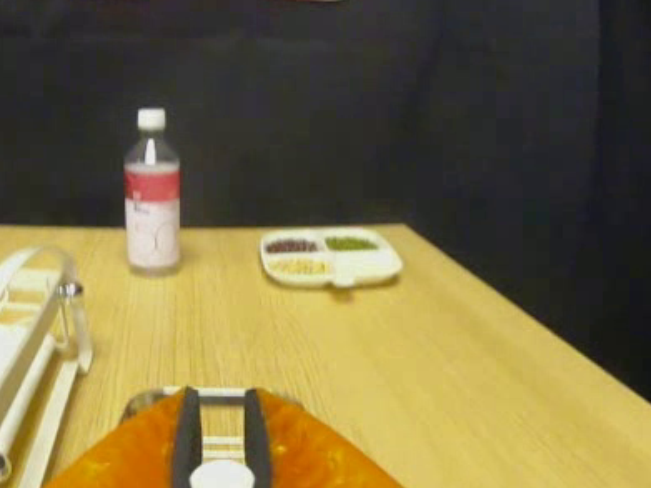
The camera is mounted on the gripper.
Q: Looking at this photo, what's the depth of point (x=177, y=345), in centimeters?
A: It's 41.7 cm away.
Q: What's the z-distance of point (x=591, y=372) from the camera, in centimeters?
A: 40.1 cm, roughly.
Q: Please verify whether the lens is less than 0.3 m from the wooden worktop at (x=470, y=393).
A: Nope
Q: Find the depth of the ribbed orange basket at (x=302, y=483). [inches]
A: Roughly 4.1 in from the viewpoint.
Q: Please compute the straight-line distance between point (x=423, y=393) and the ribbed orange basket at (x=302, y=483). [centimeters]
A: They're about 28.9 cm apart.
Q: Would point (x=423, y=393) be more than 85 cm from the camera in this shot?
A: Nope
